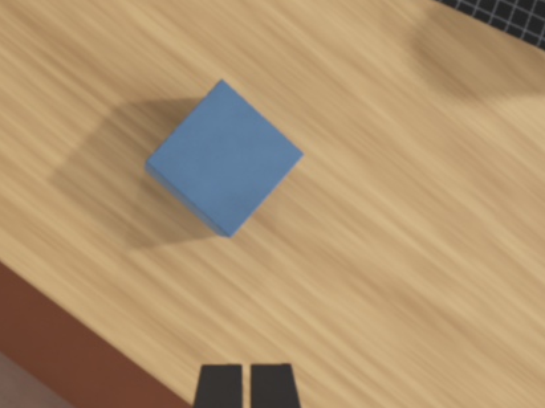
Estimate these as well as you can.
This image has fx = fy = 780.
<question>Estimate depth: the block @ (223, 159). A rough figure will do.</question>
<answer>Somewhere near 37cm.</answer>
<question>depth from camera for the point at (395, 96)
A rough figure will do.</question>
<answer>Roughly 44cm from the viewpoint.</answer>
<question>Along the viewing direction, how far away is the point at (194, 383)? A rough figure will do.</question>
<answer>41cm, roughly.</answer>
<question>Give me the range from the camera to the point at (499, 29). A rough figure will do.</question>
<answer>It's 45cm away.</answer>
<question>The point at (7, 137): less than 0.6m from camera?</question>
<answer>Yes.</answer>
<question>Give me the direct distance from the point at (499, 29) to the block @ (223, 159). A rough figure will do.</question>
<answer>Best guess: 19cm.</answer>
